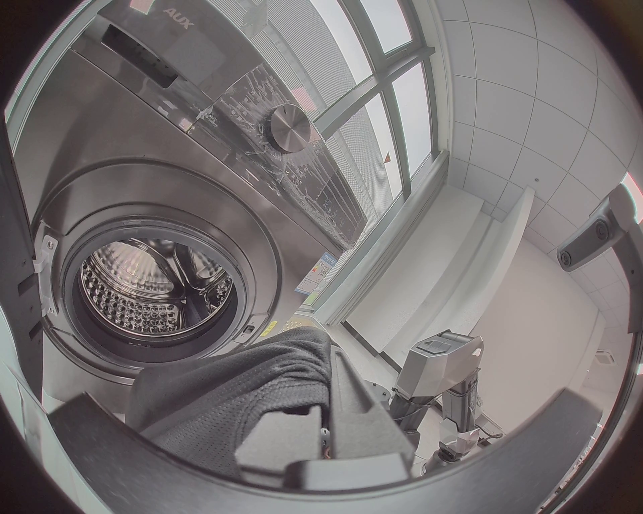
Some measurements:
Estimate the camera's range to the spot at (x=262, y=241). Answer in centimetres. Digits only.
26.2
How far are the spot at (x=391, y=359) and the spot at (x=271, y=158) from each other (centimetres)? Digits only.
276.5
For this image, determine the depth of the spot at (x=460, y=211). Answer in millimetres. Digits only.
2183
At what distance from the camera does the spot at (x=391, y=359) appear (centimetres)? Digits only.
217.5
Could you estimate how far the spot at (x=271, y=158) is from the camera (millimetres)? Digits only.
187
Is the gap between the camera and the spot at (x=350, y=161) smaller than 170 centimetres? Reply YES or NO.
YES
